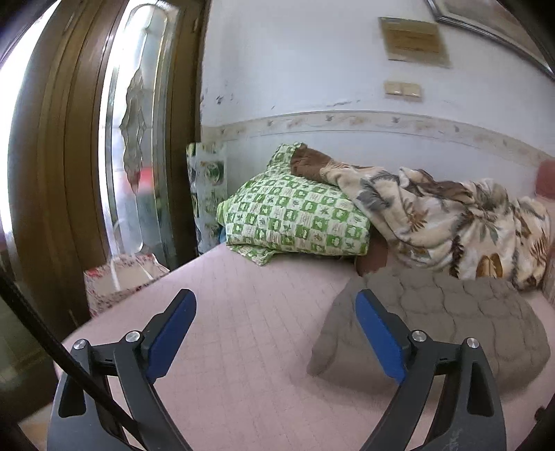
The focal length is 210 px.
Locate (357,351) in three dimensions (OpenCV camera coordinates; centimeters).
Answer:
(11.3, 16.6, 24.7)

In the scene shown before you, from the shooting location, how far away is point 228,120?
106.0 centimetres

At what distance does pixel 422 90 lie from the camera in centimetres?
61.5

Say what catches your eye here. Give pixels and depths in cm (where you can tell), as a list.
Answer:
- green checked pillow (295,215): 63.2 cm
- crumpled floral blanket (451,215): 52.4 cm
- glass pane (104,138)

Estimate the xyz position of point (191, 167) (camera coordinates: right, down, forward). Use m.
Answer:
(-0.403, -0.307, 0.921)

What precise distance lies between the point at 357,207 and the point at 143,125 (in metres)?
0.942

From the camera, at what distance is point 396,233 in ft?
1.788

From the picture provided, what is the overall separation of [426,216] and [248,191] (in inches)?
24.96

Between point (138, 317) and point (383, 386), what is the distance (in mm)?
527

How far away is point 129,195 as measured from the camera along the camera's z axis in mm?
759

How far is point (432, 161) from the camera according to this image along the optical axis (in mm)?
687

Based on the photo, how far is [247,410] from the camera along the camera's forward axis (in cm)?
22.6

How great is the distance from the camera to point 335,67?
2.467ft

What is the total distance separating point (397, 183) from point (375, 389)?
68.8 cm

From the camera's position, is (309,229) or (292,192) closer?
(309,229)

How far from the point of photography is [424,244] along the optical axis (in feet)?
1.720

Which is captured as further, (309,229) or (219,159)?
(219,159)

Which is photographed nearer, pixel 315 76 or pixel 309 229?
pixel 309 229
